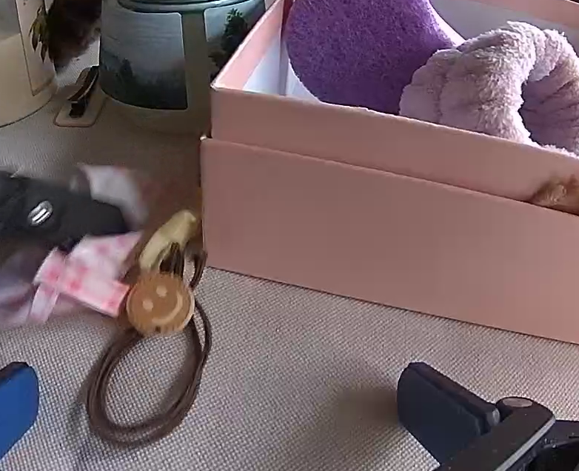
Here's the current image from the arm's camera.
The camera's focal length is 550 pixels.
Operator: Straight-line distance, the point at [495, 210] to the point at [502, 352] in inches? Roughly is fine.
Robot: I'd say 2 inches.
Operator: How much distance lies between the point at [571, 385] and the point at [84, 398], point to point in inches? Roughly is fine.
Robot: Roughly 6 inches in a straight line.
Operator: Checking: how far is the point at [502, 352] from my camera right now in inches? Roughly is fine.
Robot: Maybe 7 inches.
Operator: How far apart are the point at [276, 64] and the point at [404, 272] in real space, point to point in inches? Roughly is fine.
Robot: Around 4 inches.
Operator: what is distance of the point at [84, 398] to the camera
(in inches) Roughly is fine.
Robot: About 6 inches from the camera.
